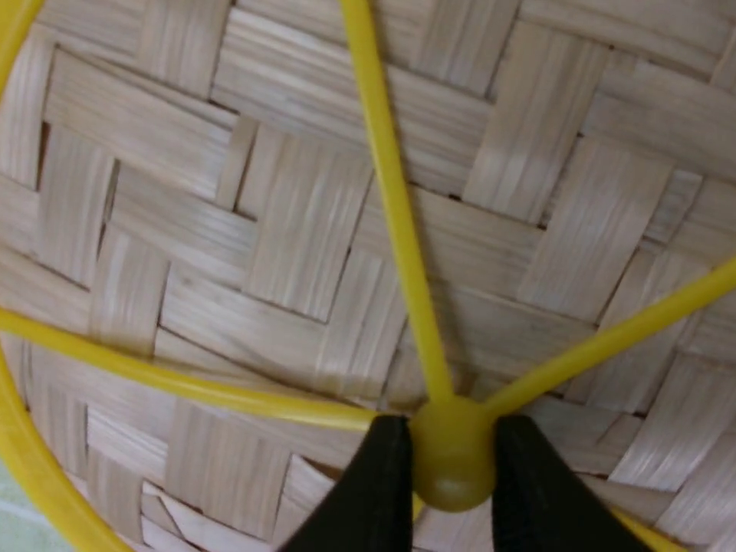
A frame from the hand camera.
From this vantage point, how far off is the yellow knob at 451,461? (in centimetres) 10.9
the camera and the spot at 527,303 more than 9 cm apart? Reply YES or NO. YES
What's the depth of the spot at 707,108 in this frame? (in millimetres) 102
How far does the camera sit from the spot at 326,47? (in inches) 4.2
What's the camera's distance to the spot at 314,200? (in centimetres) 11.6
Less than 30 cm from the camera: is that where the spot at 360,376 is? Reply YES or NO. YES
